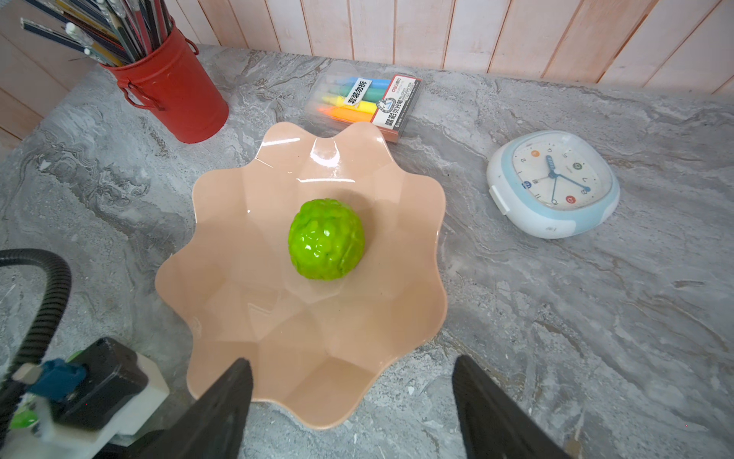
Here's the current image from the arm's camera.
If you stood behind the camera looking the way it points, which hand would be on the side of the white clock: right or left?
Answer:
right
If the bumpy lime-green ball and the white clock traded places, would the bumpy lime-green ball end up to the right or left of the white clock?
Answer:
right
